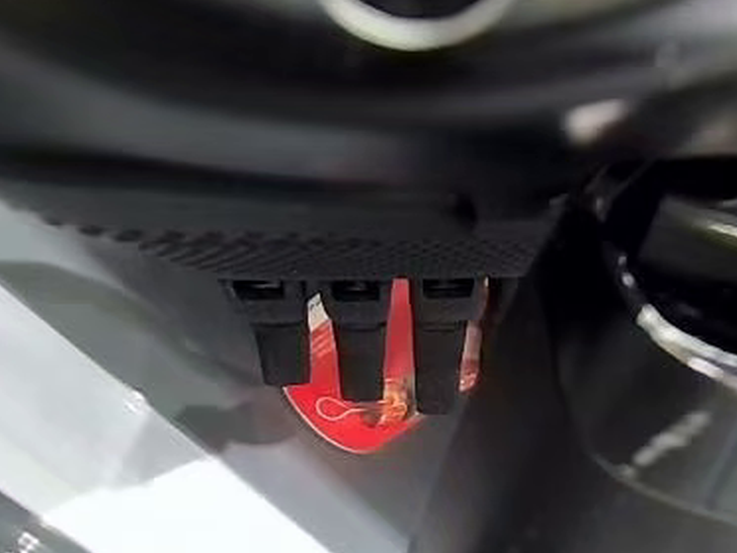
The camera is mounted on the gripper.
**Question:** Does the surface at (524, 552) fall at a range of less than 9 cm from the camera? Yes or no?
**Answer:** yes

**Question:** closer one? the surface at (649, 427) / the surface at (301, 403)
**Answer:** the surface at (649, 427)

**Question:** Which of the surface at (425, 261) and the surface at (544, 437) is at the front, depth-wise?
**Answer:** the surface at (544, 437)

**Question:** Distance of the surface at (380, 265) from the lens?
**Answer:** 8.1 cm

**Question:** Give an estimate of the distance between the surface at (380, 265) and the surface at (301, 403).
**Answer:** 9.8 cm

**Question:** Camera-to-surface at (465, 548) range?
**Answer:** 6.2 cm

